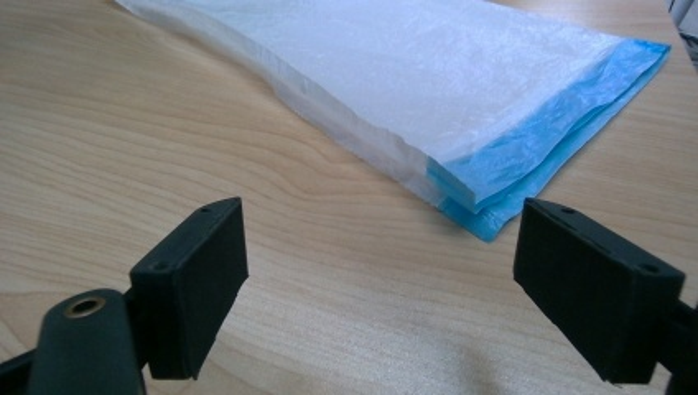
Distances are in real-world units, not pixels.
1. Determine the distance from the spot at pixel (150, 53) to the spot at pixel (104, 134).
approximately 0.116 metres
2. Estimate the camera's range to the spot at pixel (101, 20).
approximately 0.369 metres
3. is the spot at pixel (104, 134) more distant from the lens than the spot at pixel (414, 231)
yes
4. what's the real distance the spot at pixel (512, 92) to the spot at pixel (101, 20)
approximately 0.406 metres
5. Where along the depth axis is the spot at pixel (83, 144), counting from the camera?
approximately 0.220 metres
